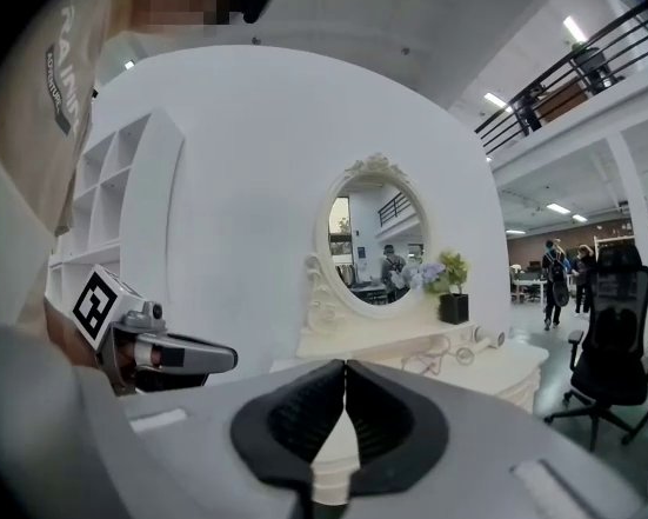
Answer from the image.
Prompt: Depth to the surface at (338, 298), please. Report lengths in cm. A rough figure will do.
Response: Around 68 cm.

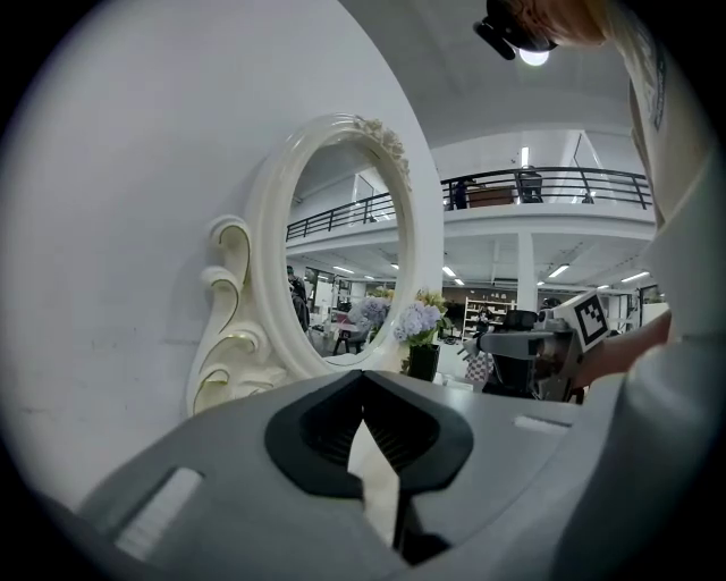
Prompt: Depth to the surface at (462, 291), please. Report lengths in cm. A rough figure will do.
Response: Around 530 cm.

